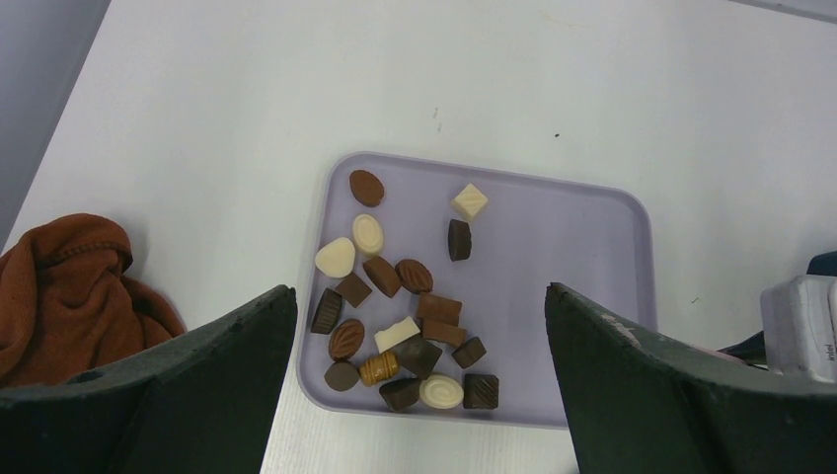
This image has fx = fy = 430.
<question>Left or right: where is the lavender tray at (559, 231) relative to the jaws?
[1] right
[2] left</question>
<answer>1</answer>
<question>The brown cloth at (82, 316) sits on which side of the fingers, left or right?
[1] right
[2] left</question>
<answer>2</answer>
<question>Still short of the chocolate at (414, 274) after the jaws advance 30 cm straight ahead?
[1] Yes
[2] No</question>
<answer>2</answer>
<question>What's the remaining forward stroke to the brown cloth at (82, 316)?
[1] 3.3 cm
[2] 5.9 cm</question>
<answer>2</answer>
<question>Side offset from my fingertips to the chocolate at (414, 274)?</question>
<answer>left 0.7 cm</answer>
